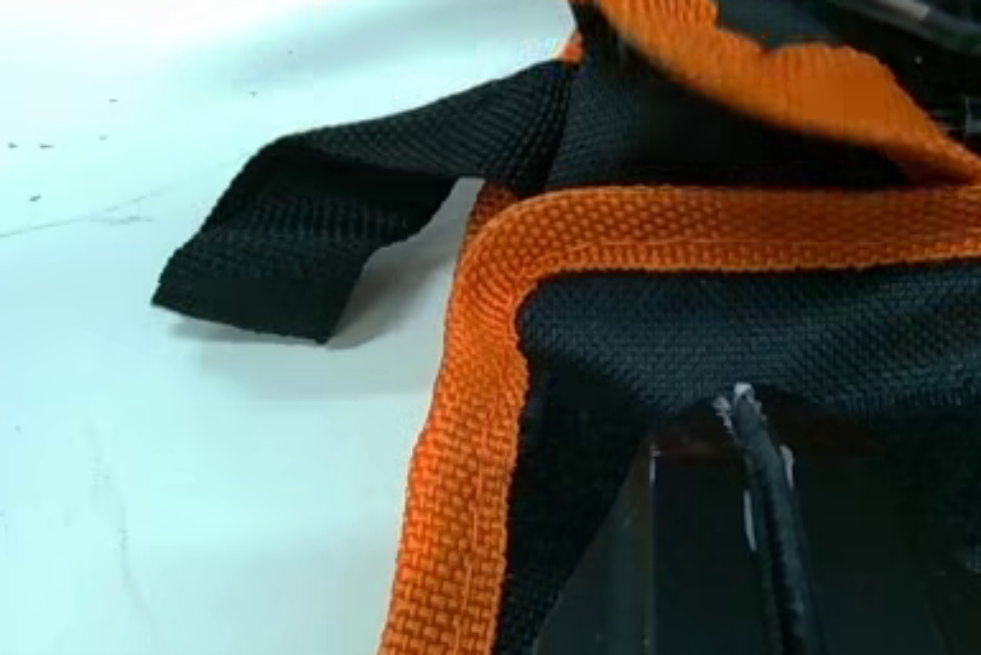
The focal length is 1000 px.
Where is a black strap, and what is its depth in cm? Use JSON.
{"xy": [312, 230], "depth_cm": 12.2}
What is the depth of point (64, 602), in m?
0.105
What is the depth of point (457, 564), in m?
0.096
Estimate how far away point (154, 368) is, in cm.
12.4
